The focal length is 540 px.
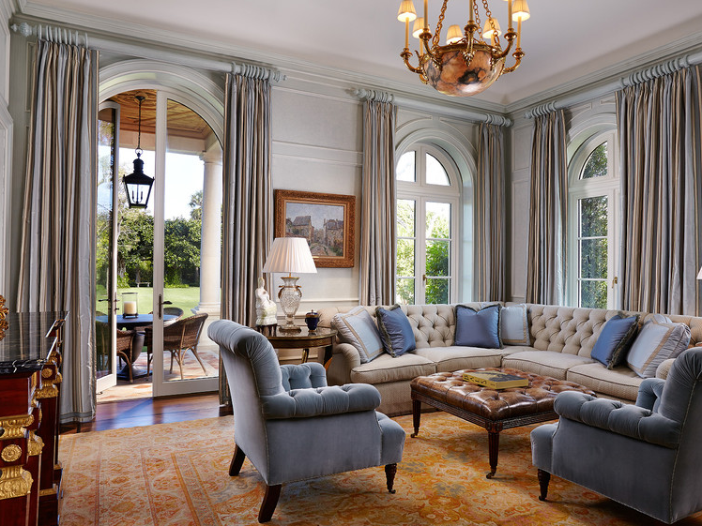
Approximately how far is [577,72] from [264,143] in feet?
10.8

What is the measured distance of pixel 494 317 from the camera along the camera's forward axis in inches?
201

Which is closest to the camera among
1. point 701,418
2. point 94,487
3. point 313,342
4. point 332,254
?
point 701,418

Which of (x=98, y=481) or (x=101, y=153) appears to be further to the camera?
(x=101, y=153)

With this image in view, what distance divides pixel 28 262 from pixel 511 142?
16.8 feet

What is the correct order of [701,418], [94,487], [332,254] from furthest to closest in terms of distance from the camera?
[332,254]
[94,487]
[701,418]

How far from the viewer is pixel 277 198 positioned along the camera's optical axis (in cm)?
518

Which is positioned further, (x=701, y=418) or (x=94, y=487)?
(x=94, y=487)

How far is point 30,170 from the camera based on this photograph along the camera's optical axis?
4.21 meters

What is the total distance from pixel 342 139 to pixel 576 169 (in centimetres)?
262

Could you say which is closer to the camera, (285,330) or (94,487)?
(94,487)

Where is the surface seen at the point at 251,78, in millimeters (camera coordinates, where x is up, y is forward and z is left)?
(1701, 4973, 916)

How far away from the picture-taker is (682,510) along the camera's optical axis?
2.12 metres

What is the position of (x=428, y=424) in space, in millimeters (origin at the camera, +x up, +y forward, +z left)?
(-1257, 4194, -606)

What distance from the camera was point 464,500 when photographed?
9.10 ft

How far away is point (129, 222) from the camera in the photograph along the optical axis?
6.03 metres

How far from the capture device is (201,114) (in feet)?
17.0

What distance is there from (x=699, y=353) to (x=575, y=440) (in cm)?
75

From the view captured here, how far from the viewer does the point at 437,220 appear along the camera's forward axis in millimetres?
6365

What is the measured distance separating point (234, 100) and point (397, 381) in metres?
2.86

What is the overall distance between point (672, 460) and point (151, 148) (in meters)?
5.59

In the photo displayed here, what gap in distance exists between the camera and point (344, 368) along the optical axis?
439 cm

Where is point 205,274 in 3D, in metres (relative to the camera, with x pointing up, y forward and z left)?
(-0.11, 5.31, 1.42)
